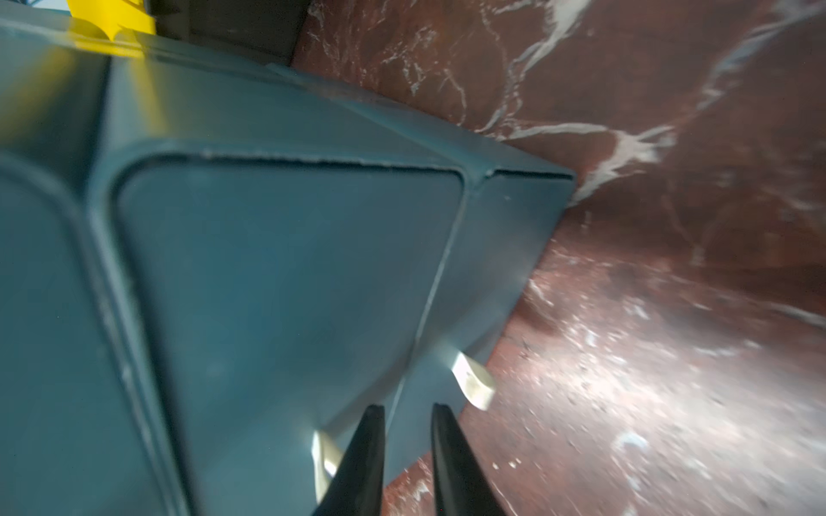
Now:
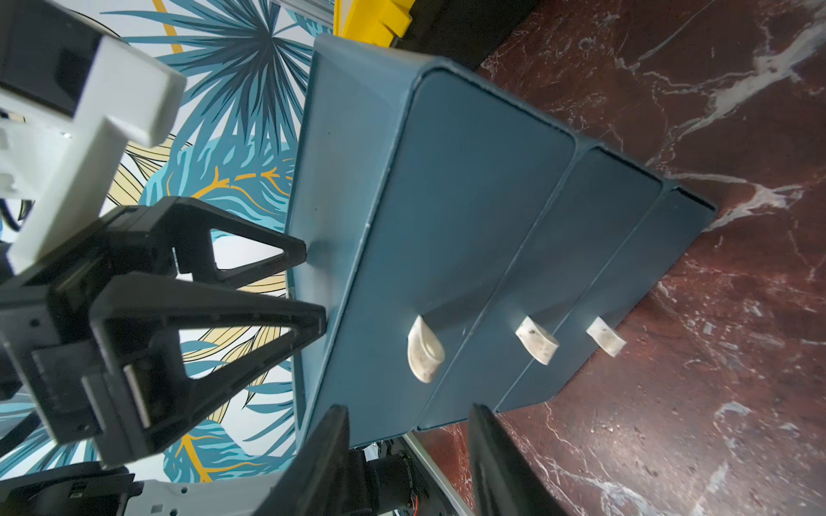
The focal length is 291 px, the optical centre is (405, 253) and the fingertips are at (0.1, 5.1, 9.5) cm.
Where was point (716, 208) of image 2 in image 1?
[573, 175]
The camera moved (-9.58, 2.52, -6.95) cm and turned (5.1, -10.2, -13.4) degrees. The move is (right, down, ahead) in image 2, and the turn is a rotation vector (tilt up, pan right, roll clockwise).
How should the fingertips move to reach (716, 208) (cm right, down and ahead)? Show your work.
Same point in image 1: (573, 175)
Lens distortion: small
Without the rotation = (573, 175) rotated by (-5.1, 10.2, 13.4) degrees = (660, 245)
Disparity in x = 660 - 716 = -56 px
Pixels from centre = 660 - 405 = 255 px
Depth = (focal length * move right - pixels from centre * move ahead) / disparity = (291 * (-9.58) - 255 * (-6.95)) / (-56) = (-2787.78 - (-1772.25)) / (-56) = -1015.53 / (-56) = 18.1 cm
Right of the camera: about 19.4 cm
Down from the camera: about -2.6 cm
From the fingertips = (right, down, depth) - fingertips = (19.4, -2.6, 18.1) - (0.1, 5.1, 9.5) = (19.3, -7.7, 8.6) cm
Between the fingers? no
